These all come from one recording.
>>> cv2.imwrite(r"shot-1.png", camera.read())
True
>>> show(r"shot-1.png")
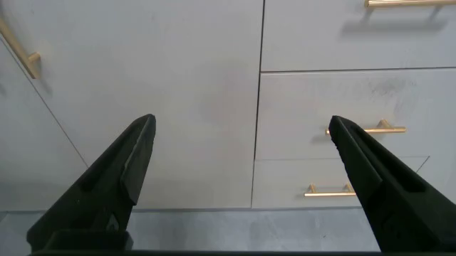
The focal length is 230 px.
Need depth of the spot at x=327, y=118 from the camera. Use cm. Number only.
51.0
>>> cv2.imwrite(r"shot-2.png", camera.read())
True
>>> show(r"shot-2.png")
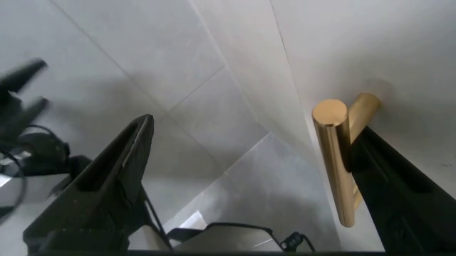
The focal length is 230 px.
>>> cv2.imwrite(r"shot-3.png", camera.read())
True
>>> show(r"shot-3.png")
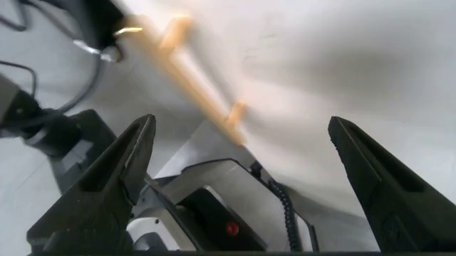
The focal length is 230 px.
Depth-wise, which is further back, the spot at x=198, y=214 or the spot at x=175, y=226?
spot at x=198, y=214
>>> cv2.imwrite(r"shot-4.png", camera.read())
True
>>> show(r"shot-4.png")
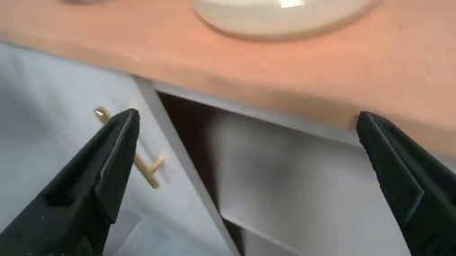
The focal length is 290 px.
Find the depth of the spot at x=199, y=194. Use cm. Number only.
48.1
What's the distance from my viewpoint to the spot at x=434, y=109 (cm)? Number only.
16.4
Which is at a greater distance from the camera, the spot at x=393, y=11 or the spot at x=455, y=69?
spot at x=393, y=11
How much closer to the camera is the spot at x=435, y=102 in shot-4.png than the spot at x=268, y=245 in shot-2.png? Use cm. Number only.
38.9
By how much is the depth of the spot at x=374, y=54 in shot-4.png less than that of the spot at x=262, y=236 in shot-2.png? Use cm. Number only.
37.6
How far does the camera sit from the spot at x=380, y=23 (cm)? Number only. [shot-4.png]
21.5
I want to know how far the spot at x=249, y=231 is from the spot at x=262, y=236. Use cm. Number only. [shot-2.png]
3.7
